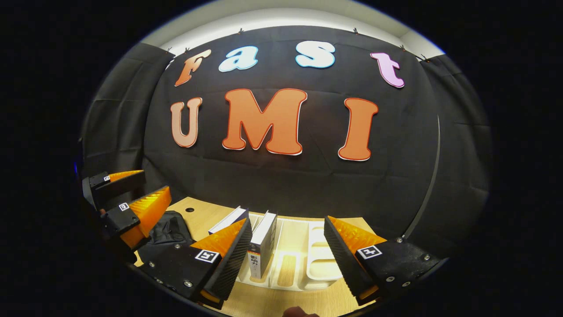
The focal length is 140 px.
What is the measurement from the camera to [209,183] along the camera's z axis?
0.708 m

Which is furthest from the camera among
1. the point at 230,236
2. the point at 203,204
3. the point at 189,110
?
the point at 203,204

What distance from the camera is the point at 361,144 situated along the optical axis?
50.7 cm

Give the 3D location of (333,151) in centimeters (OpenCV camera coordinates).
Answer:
(20.4, -5.0, 53.8)

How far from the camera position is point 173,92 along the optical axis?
600 millimetres

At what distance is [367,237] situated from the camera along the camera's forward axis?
0.275 ft

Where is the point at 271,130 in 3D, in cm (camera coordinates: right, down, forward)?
(-4.7, -14.7, 54.6)

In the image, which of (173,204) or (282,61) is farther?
(173,204)

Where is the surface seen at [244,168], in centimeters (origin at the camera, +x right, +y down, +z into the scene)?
(-17.6, 3.3, 63.2)

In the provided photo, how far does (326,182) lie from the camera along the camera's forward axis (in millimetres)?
589

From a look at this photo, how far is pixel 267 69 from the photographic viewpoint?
0.488 m

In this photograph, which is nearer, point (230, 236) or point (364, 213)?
point (230, 236)

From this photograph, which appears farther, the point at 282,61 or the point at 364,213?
the point at 364,213

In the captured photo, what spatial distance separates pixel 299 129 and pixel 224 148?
0.355 meters

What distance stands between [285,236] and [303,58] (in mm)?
785

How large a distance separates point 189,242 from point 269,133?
57.6 cm

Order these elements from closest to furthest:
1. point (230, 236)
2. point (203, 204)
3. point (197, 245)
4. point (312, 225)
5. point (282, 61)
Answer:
point (197, 245), point (230, 236), point (312, 225), point (282, 61), point (203, 204)

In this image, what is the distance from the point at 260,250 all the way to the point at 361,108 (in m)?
0.615

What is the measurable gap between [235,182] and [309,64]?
715 millimetres

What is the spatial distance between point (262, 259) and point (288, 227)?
153mm

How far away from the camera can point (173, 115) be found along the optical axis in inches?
24.62

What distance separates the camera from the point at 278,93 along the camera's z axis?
1.645 ft

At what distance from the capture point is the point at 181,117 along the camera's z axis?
621mm
